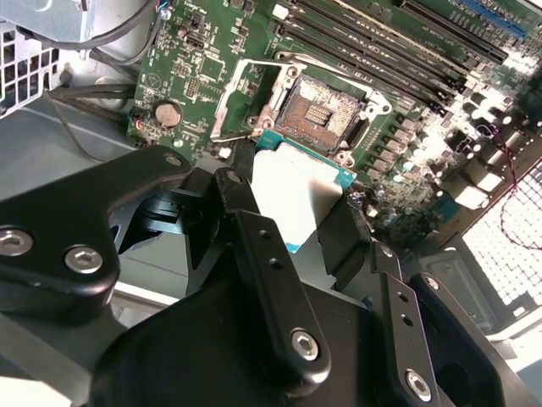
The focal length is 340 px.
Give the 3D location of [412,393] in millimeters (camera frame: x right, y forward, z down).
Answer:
(28, 65, 37)

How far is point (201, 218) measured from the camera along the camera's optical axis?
112 mm

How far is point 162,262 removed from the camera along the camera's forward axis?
0.21m

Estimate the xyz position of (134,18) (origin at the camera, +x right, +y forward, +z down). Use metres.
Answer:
(-0.081, 0.197, -0.109)

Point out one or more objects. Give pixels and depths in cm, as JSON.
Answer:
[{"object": "cpu cover", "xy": [239, 101], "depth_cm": 27.2}]

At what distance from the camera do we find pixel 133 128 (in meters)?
0.29

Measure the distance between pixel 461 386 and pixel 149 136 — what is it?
10.95 inches

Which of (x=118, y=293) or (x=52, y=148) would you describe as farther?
(x=52, y=148)

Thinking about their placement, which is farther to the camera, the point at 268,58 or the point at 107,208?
the point at 268,58

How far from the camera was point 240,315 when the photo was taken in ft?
0.24

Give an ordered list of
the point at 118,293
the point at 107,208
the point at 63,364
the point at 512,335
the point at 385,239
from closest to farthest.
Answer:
1. the point at 63,364
2. the point at 107,208
3. the point at 118,293
4. the point at 512,335
5. the point at 385,239

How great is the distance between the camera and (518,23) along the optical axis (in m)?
0.23

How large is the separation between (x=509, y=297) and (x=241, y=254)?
0.806 feet

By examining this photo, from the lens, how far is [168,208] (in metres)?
0.11

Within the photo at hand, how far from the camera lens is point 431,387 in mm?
68

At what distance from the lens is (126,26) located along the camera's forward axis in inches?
7.66

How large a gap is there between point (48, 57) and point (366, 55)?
0.777ft
